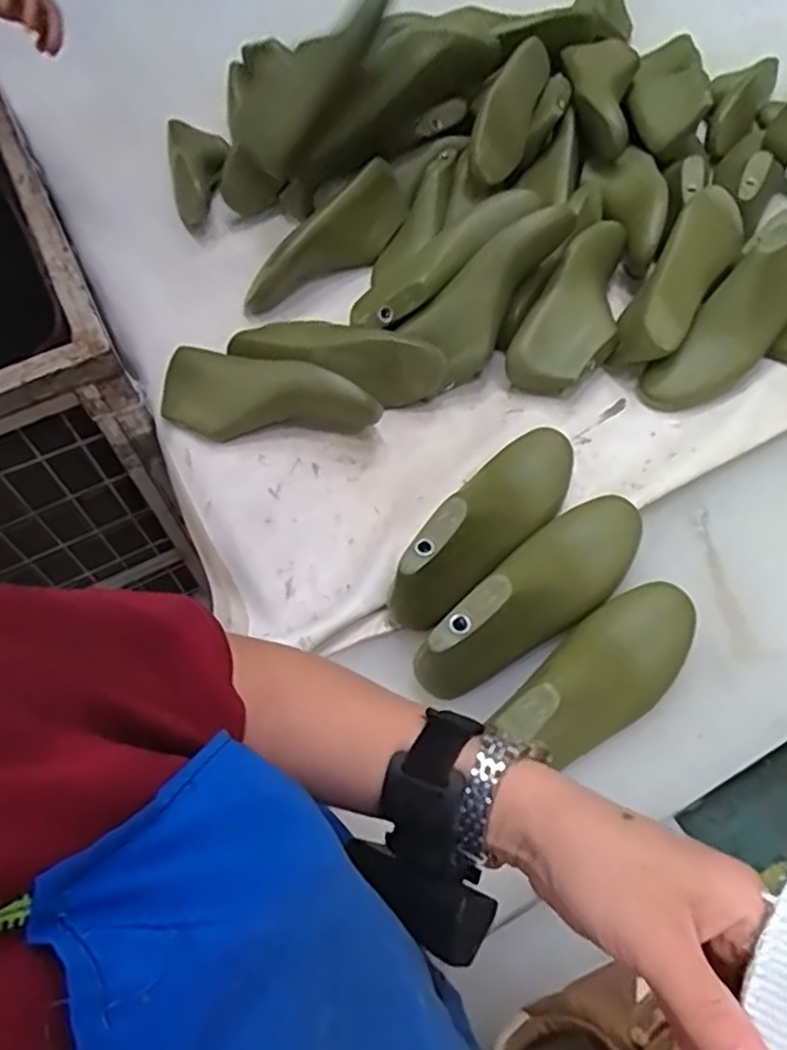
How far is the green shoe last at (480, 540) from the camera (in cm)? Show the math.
Endpoints: (388, 611), (571, 445)
Real span ~ 22.0 cm
Span in the image = sqrt((571 - 388)**2 + (611 - 445)**2) = 247 px
Focal length ~ 700 px
Distance from the camera = focal length * real span / span in the image = 700 * 22.0 / 247 = 62.3 cm
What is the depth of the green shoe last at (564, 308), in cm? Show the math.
Endpoints: (621, 226), (521, 390)
Real span ~ 21.4 cm
Span in the image = sqrt((621 - 521)**2 + (390 - 226)**2) = 192 px
Distance from the camera = focal length * real span / span in the image = 700 * 21.4 / 192 = 78.0 cm
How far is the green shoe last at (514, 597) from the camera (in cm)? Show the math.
Endpoints: (422, 688), (638, 511)
Real span ~ 23.2 cm
Span in the image = sqrt((638 - 422)**2 + (688 - 511)**2) = 279 px
Distance from the camera = focal length * real span / span in the image = 700 * 23.2 / 279 = 58.2 cm
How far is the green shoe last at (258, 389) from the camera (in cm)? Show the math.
Endpoints: (163, 388), (381, 416)
Real span ~ 23.0 cm
Span in the image = sqrt((381 - 163)**2 + (416 - 388)**2) = 220 px
Distance from the camera = focal length * real span / span in the image = 700 * 23.0 / 220 = 73.2 cm
